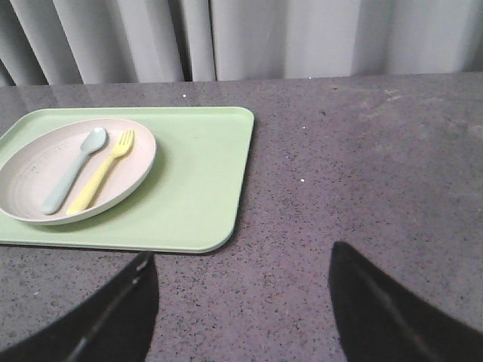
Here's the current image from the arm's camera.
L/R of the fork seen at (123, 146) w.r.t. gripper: left
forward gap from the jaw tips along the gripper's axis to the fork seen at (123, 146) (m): 0.40
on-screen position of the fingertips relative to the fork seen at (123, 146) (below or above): below
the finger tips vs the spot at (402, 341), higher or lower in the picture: higher
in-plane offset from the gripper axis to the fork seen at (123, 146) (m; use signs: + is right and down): -0.17, 0.08
